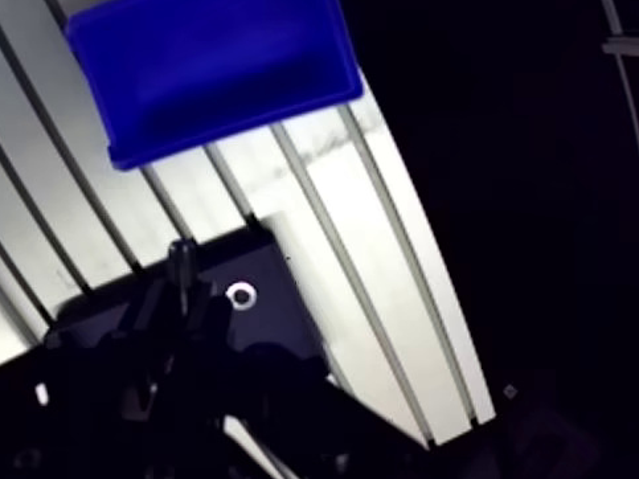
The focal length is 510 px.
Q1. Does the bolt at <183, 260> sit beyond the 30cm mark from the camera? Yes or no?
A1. no

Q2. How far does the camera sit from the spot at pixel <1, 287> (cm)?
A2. 37.7

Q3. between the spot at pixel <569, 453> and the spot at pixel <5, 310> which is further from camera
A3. spot at pixel <569, 453>

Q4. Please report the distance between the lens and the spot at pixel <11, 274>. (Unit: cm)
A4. 37.4

